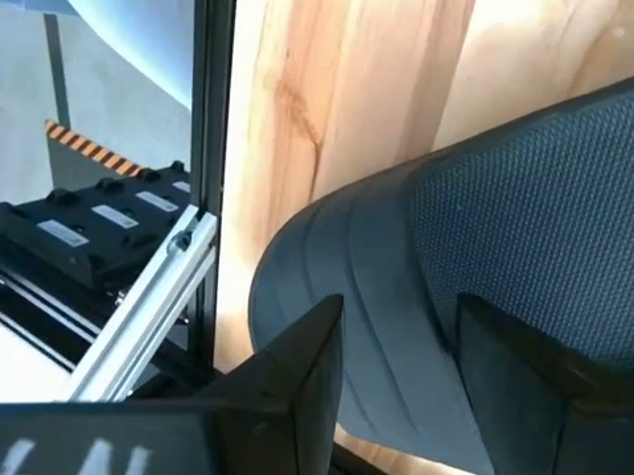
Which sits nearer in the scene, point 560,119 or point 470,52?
point 560,119

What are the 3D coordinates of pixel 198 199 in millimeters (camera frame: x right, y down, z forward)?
(-60, -19, 228)

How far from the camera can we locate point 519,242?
0.339 ft

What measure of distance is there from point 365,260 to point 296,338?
0.174 feet

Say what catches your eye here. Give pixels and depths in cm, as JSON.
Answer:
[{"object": "dotted footbed", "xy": [595, 224], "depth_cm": 9.5}]

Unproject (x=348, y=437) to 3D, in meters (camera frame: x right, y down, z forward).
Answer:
(0.017, 0.107, 0.228)

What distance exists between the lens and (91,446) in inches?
1.48

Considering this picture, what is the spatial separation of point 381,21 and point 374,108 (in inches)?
1.15

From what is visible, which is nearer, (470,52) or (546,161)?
(546,161)

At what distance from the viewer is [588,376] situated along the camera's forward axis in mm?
61

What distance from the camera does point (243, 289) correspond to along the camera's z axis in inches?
9.22

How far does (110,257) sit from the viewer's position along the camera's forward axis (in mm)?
334

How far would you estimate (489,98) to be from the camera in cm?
13.4

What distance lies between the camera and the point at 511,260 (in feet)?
0.344

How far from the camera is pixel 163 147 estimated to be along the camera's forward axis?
5.155ft

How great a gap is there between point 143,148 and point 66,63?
45.2 centimetres

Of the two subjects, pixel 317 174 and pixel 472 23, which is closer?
pixel 472 23

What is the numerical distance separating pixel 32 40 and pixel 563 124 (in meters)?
2.159
